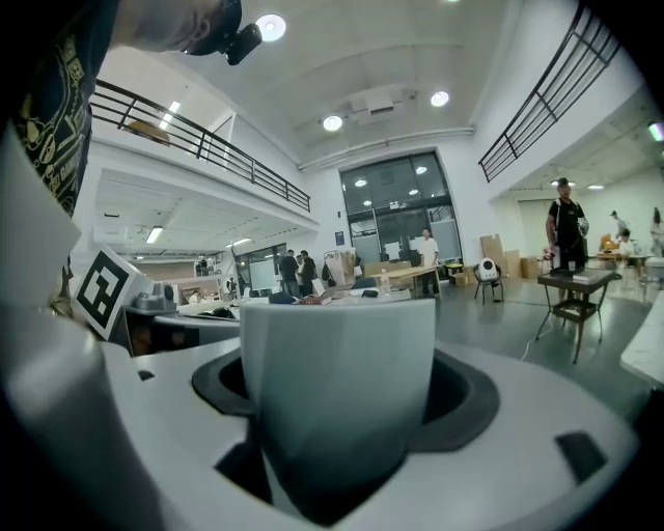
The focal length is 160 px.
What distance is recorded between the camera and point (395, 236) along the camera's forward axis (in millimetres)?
4734

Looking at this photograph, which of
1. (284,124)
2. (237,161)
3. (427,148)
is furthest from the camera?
(427,148)

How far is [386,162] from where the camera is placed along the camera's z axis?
480.5 cm

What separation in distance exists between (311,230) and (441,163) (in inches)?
192.34

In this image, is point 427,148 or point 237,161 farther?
point 427,148

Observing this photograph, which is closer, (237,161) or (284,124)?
(237,161)

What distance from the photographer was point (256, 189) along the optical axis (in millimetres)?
2688

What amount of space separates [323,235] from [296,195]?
157.6cm

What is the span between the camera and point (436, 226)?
4397 millimetres

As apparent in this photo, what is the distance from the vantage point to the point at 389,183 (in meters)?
4.797

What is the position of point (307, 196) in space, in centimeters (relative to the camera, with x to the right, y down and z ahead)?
(-103.4, -231.6, 523.2)

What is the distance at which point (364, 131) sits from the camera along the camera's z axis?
13.396ft

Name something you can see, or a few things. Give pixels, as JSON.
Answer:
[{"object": "cup", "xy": [337, 399]}]

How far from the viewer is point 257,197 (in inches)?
109.54

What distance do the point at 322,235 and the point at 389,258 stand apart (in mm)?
2331

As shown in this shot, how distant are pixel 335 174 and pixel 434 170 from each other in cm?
339.0

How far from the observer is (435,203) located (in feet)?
14.296

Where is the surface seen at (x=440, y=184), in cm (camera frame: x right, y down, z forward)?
(338.4, -256.0, 427.5)
